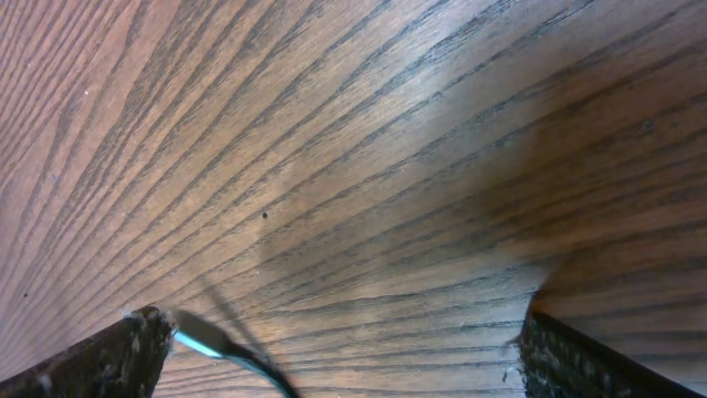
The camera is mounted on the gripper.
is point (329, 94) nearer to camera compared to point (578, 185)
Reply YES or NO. NO.
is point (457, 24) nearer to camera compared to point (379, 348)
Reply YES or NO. YES.
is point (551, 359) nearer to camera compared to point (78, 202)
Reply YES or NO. YES.
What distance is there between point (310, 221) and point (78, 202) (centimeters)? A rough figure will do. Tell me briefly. Point (310, 221) and point (78, 202) sit about 14 cm from each other.
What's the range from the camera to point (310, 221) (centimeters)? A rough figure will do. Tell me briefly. Point (310, 221) lies at roughly 12 cm from the camera.
